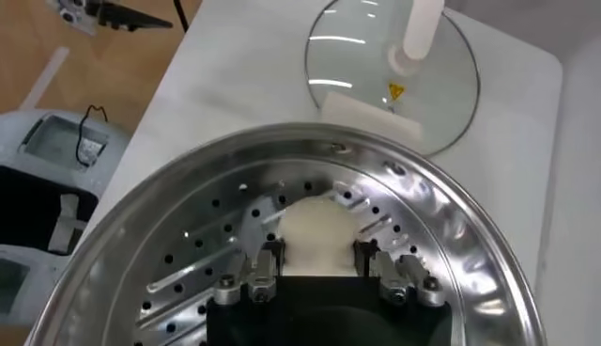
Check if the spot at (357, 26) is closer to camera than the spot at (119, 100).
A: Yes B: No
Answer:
A
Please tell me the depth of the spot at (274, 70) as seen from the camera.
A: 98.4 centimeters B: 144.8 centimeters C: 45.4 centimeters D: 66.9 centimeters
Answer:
C
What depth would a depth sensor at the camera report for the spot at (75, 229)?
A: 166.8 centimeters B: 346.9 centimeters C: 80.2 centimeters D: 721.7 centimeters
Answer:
C
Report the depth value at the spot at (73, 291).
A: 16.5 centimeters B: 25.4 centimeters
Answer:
A
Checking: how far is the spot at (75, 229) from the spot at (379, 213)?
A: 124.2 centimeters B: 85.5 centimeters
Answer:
B
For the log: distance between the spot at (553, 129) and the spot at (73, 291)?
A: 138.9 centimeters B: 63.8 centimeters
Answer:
B
